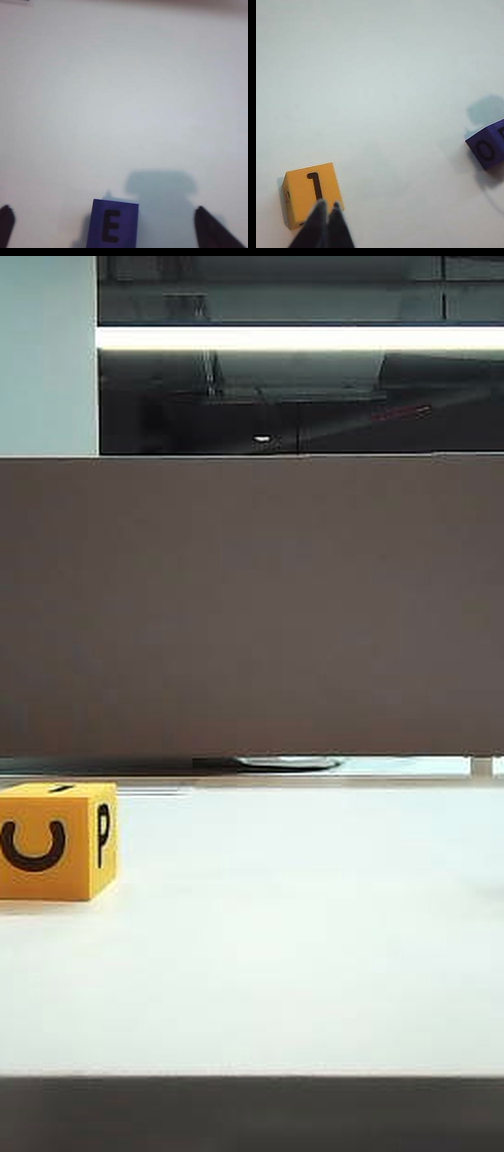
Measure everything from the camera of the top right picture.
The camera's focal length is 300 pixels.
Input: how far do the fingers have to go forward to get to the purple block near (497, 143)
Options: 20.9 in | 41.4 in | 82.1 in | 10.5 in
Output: 10.5 in
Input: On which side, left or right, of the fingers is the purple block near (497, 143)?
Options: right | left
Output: right
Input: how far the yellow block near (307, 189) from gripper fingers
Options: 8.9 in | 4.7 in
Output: 8.9 in
